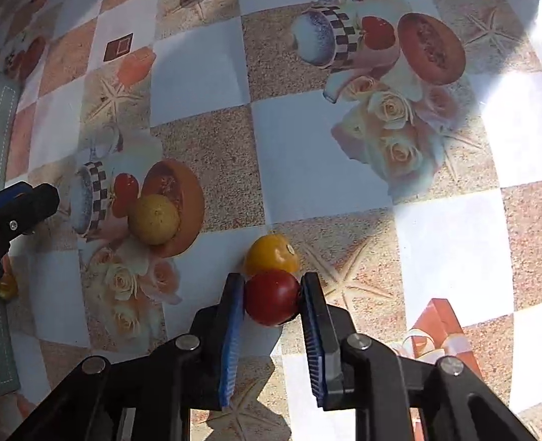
(1) dist the yellow cherry tomato at (272, 255) to the surface at (233, 215)?
1: 0.008 m
2: 0.036 m
3: 0.017 m
Solution: 2
(2) Work out how far the red cherry tomato at (272, 297) is from the camera's viewpoint.
1: 0.022 m
2: 0.038 m
3: 0.065 m
4: 0.114 m
Solution: 4
(3) distance from the red cherry tomato at (272, 297) to the surface at (448, 6)?
1: 0.330 m
2: 0.535 m
3: 0.868 m
4: 0.203 m
Solution: 4
(4) depth from camera for the yellow cherry tomato at (272, 255)
1: 0.472 m
2: 0.250 m
3: 0.133 m
4: 0.888 m
Solution: 3
(5) The surface at (400, 123) to the surface at (394, 204), how far?
1: 0.092 m
2: 0.042 m
Solution: 2
(6) How far from the camera would you say the surface at (292, 155) is?
1: 0.078 m
2: 0.040 m
3: 0.299 m
4: 0.153 m
Solution: 4
(7) Let me know the depth of the surface at (288, 186).
1: 0.074 m
2: 0.314 m
3: 0.649 m
4: 0.152 m
Solution: 4
(8) Which one's further back, the surface at (25, 350) or the surface at (233, 215)?
1: the surface at (25, 350)
2: the surface at (233, 215)
Solution: 1
